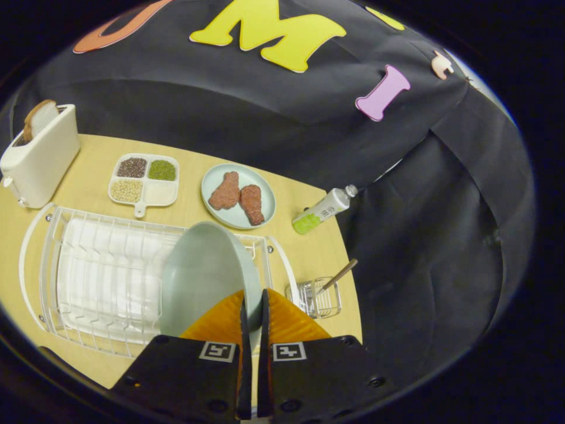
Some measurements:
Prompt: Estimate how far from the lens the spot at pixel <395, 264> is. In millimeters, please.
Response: Its depth is about 821 millimeters.

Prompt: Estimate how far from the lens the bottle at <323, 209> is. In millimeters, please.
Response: Its depth is about 474 millimeters.

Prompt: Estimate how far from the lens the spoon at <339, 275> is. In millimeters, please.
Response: Its depth is about 362 millimeters.

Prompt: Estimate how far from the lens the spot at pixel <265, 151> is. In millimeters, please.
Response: Its depth is about 675 millimeters.

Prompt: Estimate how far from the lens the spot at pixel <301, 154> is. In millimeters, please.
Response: Its depth is about 726 millimeters.

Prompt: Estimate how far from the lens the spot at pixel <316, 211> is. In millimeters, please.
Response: Its depth is about 489 millimeters.

